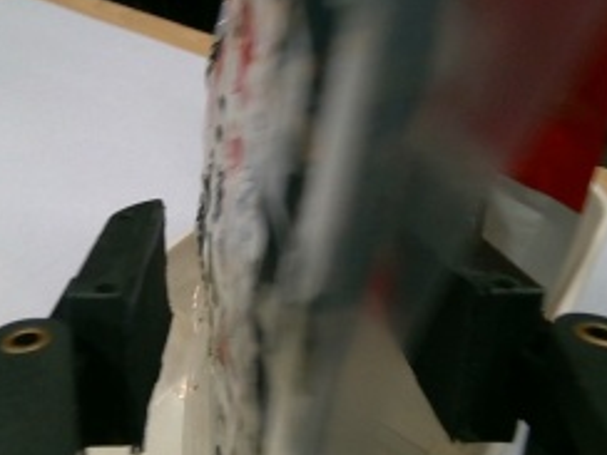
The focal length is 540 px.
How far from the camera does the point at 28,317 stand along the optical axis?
25.8 cm

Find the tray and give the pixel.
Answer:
[575,242]

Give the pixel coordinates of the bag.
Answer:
[327, 155]

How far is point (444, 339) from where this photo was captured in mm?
82

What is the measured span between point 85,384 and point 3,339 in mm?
13

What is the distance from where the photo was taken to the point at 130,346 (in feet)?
0.233

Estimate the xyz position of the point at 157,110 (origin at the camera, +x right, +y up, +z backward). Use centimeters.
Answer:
(-11.5, 9.2, -41.2)

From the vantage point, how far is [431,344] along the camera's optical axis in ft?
0.280

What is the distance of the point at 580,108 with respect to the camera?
0.417ft

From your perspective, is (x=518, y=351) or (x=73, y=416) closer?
(x=73, y=416)

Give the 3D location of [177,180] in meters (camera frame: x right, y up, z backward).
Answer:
(-0.083, 0.031, -0.349)

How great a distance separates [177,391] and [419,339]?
0.573 feet

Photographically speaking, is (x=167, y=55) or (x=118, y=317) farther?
(x=167, y=55)

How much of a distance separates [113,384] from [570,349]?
0.188ft

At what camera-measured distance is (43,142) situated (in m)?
0.368

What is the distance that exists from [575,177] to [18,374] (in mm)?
129

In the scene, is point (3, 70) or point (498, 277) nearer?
point (498, 277)

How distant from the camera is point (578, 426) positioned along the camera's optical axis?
6.3cm

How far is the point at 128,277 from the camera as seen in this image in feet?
0.243
